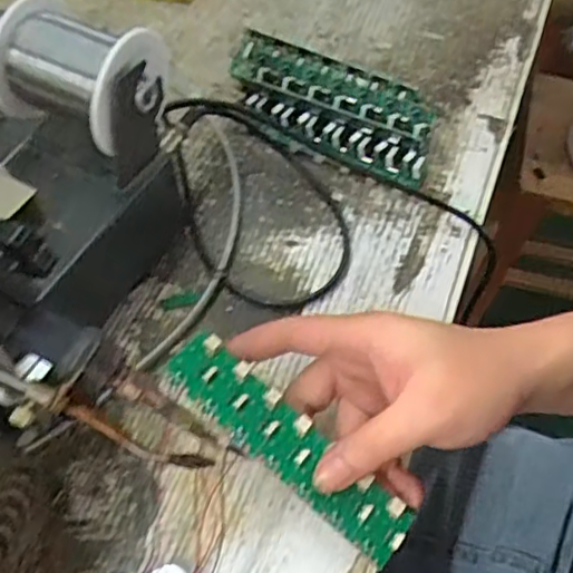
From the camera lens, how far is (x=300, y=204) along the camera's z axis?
1.472 ft

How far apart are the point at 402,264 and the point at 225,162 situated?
14.0 centimetres

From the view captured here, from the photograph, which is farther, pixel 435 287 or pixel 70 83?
pixel 435 287

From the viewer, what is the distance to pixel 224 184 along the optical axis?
45.5 cm

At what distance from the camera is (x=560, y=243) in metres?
1.095

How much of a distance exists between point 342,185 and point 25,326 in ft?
0.835

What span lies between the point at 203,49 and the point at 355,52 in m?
0.117

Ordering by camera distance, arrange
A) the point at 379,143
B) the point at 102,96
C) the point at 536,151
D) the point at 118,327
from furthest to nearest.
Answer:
the point at 536,151
the point at 379,143
the point at 118,327
the point at 102,96

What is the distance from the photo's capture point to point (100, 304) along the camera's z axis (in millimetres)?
412

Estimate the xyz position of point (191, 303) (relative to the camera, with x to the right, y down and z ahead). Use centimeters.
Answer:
(-5.7, 1.0, 41.4)

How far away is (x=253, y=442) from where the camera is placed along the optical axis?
1.059ft

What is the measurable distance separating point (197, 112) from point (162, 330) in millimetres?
139

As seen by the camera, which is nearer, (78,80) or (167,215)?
(78,80)

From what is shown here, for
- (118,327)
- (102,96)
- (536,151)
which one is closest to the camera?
(102,96)

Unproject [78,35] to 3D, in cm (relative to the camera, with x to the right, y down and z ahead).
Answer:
(-10.6, -12.9, 35.3)

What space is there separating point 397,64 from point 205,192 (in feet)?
0.617

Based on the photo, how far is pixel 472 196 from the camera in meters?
0.453

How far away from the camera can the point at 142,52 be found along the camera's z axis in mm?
344

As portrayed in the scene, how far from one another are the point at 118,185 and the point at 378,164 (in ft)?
0.575

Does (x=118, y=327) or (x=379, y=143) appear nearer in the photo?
(x=118, y=327)

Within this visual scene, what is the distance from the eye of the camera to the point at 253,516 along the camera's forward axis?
351 mm

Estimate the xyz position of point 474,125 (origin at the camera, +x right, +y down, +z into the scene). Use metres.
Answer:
(0.135, -0.116, 0.477)

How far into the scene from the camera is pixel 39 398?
0.855 ft
